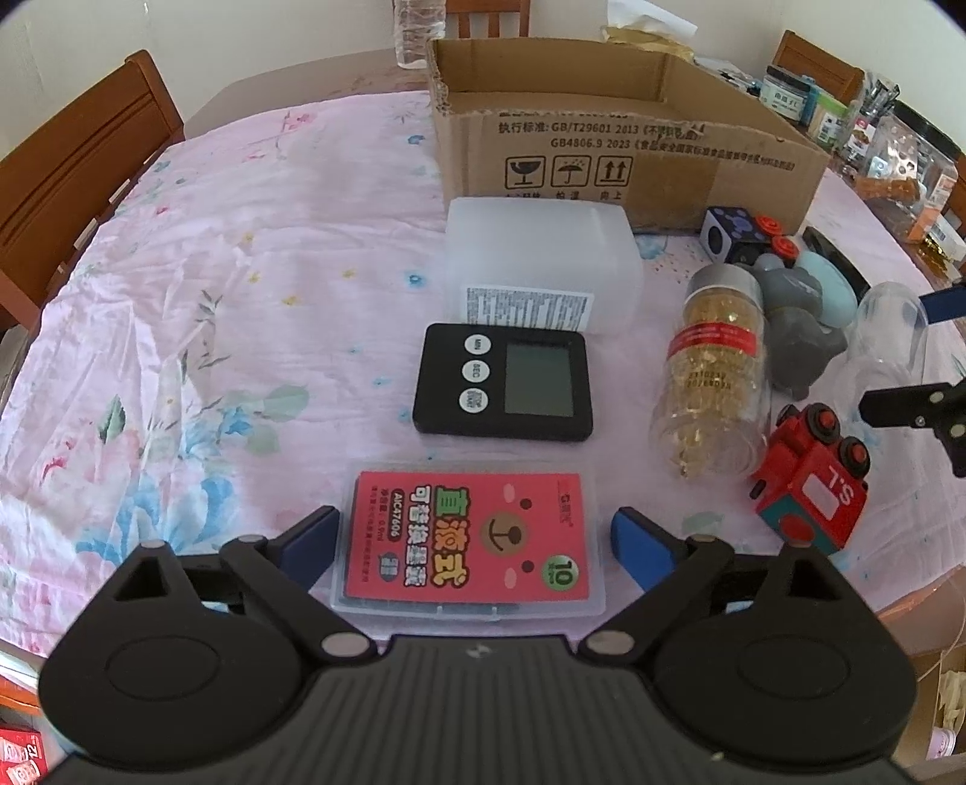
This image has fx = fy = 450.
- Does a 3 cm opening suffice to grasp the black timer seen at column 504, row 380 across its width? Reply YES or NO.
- NO
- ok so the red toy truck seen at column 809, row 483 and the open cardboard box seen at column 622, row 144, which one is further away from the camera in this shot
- the open cardboard box
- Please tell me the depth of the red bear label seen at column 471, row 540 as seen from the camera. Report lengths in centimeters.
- 13.7 cm
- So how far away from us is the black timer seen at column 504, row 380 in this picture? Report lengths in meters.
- 0.176 m
